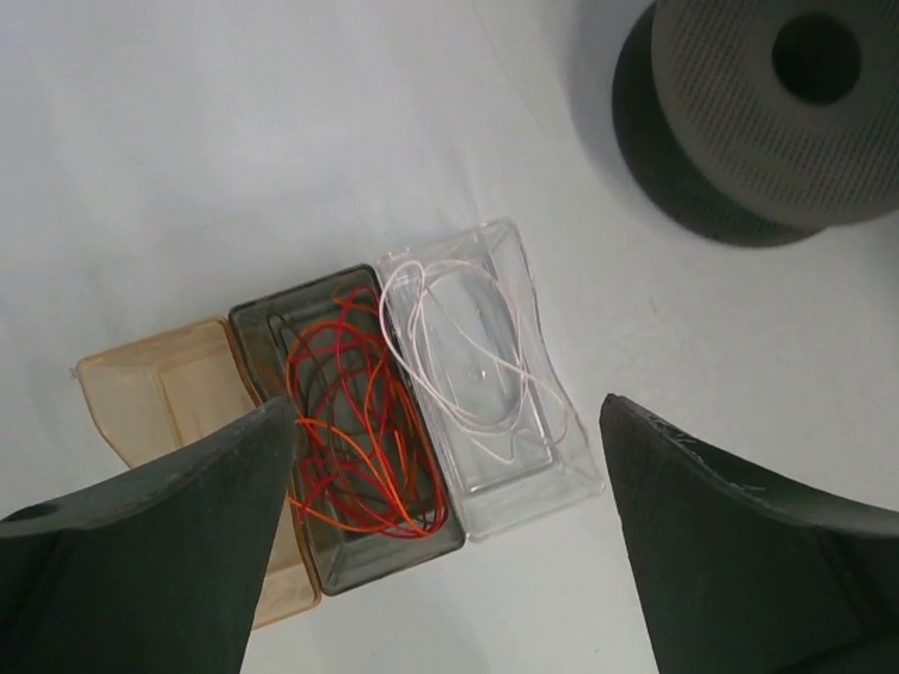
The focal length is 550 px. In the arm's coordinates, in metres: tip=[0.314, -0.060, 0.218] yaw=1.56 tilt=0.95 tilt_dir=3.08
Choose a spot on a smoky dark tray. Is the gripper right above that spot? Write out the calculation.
Smoky dark tray: pixel (305, 291)
Where the gripper would land: (432, 390)
Offset right in the picture ≈ -0.069 m
Offset up in the picture ≈ 0.055 m
Picture right, in the arm's axes = (cos(yaw), sin(yaw)) = (cos(1.56), sin(1.56)) = (0.011, 1.000)
Picture up, in the arm's axes = (-sin(yaw), cos(yaw)) = (-1.000, 0.011)
Move = offset right × picture right + offset up × picture up = -0.069 × (0.011, 1.000) + 0.055 × (-1.000, 0.011) = (-0.056, -0.068) m
Goal = tip + move = (0.314, -0.060) + (-0.056, -0.068) = (0.258, -0.128) m
Length of the move = √((-0.056)² + (-0.068)²) = 0.088 m
Lined up (within 0.02 m)? 0.088 ≥ 0.02, so no
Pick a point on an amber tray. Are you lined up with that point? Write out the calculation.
Amber tray: pixel (155, 393)
Where the gripper would land: (432, 390)
Offset right in the picture ≈ -0.164 m
Offset up in the picture ≈ 0.000 m
Picture right, in the arm's axes = (cos(yaw), sin(yaw)) = (cos(1.56), sin(1.56)) = (0.011, 1.000)
Picture up, in the arm's axes = (-sin(yaw), cos(yaw)) = (-1.000, 0.011)
Move = offset right × picture right + offset up × picture up = -0.164 × (0.011, 1.000) + 0.000 × (-1.000, 0.011) = (-0.002, -0.164) m
Goal = tip + move = (0.314, -0.060) + (-0.002, -0.164) = (0.312, -0.224) m
Length of the move = √((-0.002)² + (-0.164)²) = 0.164 m
Lined up (within 0.02 m)? 0.164 ≥ 0.02, so no
